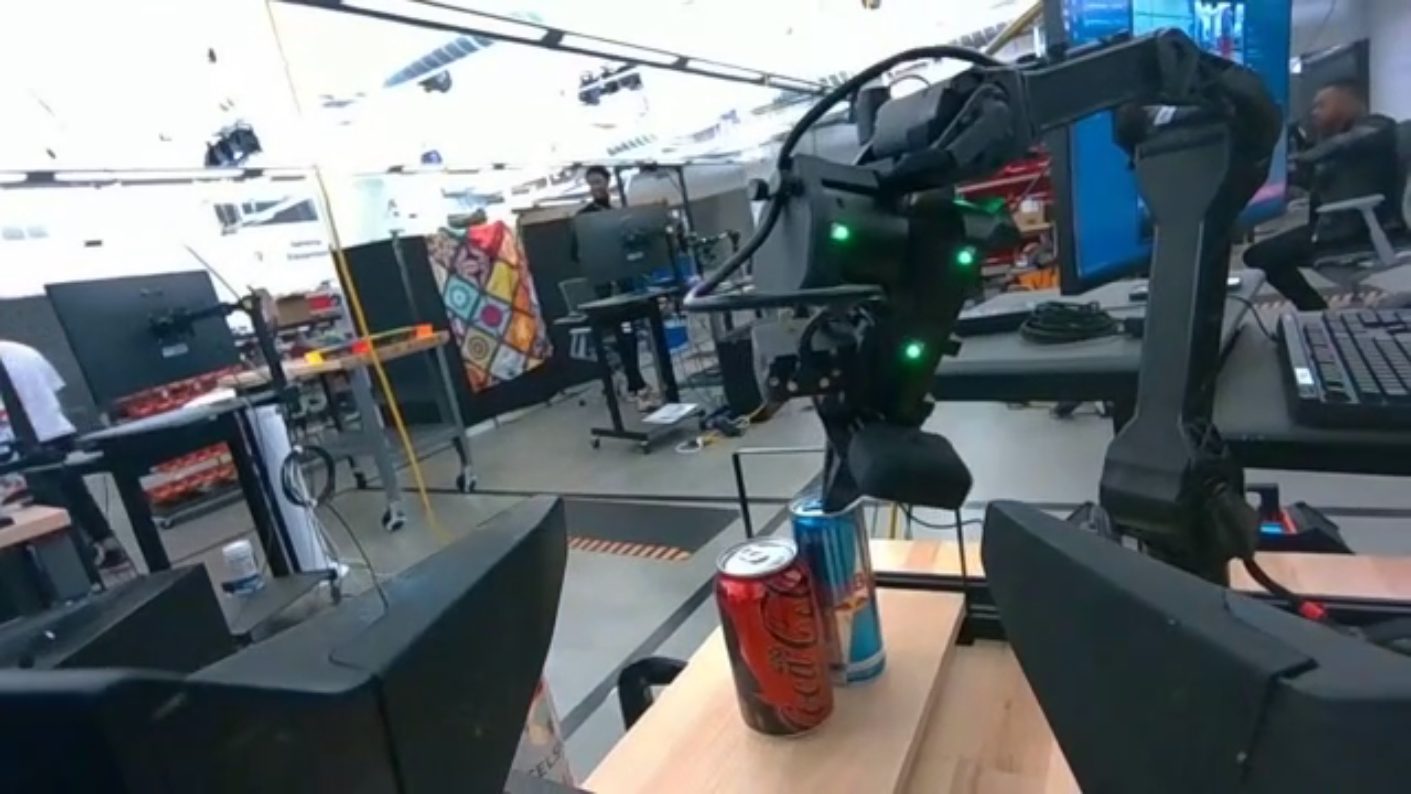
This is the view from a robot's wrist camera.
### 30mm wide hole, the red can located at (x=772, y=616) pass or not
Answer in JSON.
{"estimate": false}

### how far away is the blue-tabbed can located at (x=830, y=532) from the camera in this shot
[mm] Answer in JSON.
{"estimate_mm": 493}

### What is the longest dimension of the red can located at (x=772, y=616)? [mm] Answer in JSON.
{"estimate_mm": 131}

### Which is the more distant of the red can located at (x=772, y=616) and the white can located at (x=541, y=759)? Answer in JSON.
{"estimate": "red can"}

